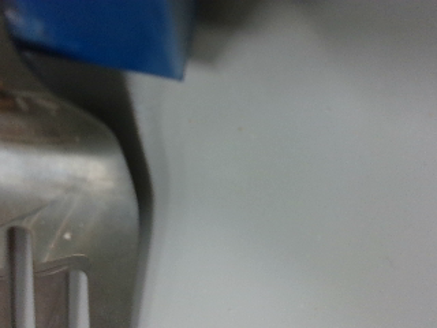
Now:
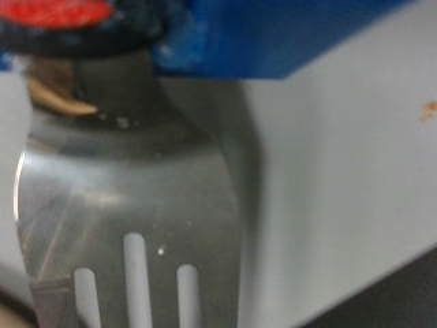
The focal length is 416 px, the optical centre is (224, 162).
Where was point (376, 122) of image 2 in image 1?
[399, 181]
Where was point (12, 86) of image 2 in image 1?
out of view
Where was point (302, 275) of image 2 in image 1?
out of view
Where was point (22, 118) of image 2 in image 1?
out of view
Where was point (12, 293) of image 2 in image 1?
out of view
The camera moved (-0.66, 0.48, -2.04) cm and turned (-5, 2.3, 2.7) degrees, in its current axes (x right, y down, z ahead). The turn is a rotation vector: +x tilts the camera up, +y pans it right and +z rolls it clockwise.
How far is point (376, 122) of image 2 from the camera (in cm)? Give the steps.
In image 1: (399, 181)
Lens distortion: small
Corrected for the turn = (399, 181) rotated by (5, -2.3, -2.7) degrees = (380, 137)
Shift in y = 137 - 122 = 15 px
Pixels from centre = 137 - 162 = -25 px
Depth = (focal length * move down - pixels from centre * move ahead) / shift = (416 * 0.48 - (-25) * (-2.04)) / 15 = (199.68 - 51) / 15 = 148.68 / 15 = 9.9 cm
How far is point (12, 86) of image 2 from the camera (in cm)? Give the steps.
In image 1: out of view, so can't triangulate
Estimated depth ~ 8.9 cm
